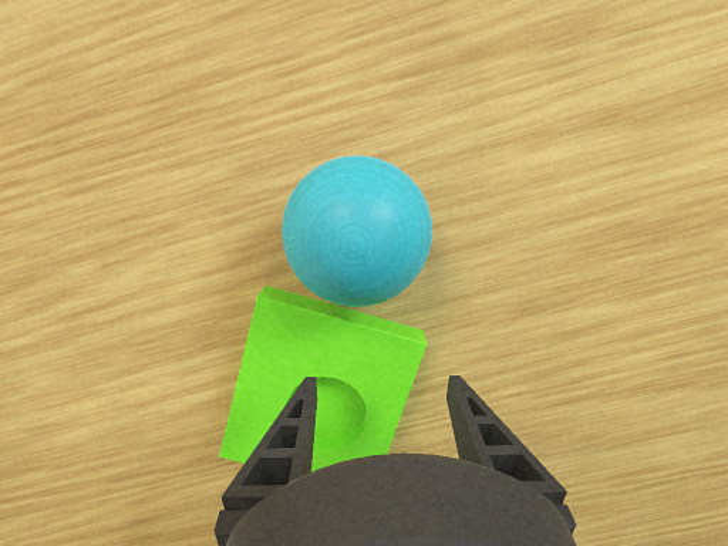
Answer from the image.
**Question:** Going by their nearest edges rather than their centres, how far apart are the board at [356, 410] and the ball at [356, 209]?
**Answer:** Approx. 0.014 m.

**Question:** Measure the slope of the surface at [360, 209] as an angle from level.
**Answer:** Approx. 23°.

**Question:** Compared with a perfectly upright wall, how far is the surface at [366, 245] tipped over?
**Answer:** Approx. 81°.

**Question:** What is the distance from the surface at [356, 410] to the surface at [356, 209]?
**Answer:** Approx. 0.113 m.

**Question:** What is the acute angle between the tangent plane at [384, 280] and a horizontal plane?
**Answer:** Approx. 37°.

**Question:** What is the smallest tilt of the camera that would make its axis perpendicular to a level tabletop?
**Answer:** Approx. 14°.

